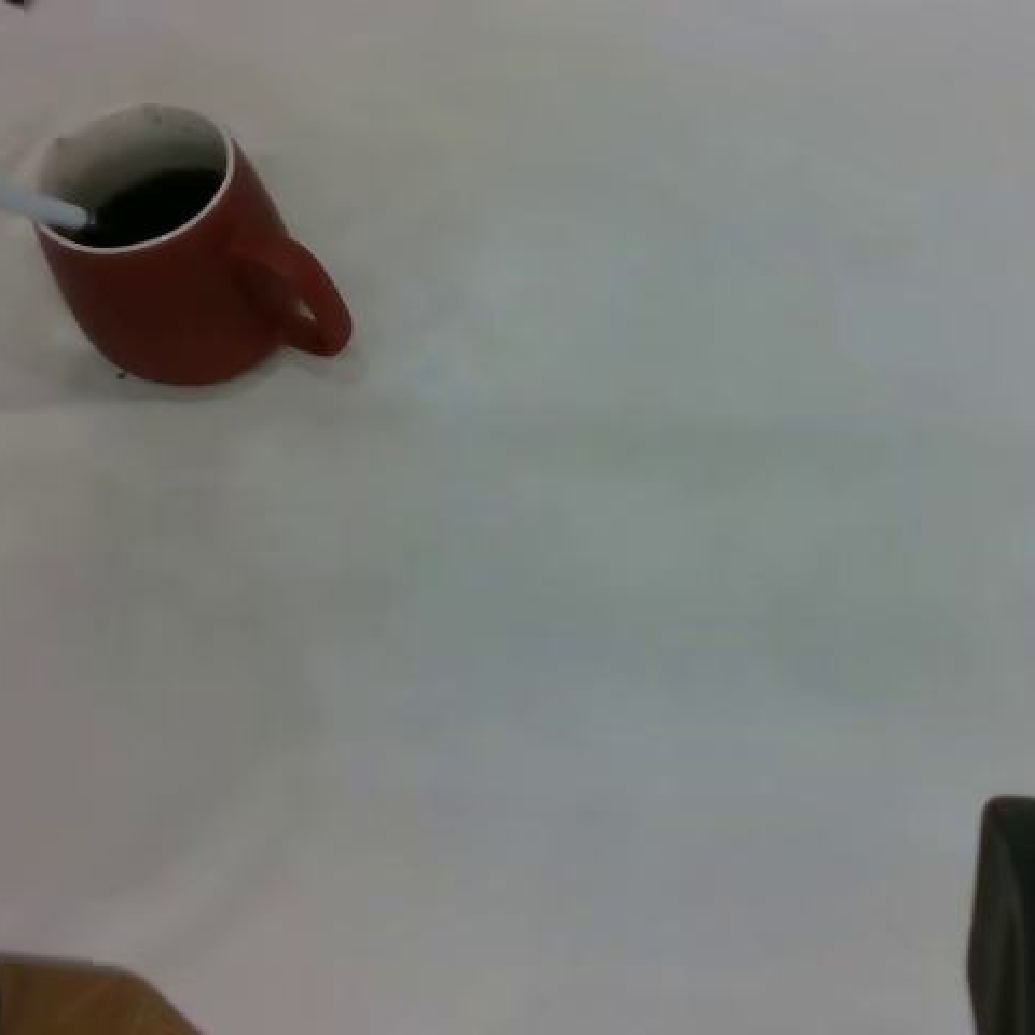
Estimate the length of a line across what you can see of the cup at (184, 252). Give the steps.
Real span ~ 9.0 cm
Edge pixels: (79, 325), (268, 196)
Span in pixels = sqrt((268 - 79)**2 + (325 - 196)**2) = 229 px
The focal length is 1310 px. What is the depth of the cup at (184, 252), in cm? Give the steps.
Depth = focal length * real span / span in pixels = 1310 * 9.0 / 229 = 51.5 cm
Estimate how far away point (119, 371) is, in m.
0.576
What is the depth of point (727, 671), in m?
0.505
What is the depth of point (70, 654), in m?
0.512
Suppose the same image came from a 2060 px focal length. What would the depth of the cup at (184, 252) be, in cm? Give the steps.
Depth = focal length * real span / span in pixels = 2060 * 9.0 / 229 = 81.0 cm
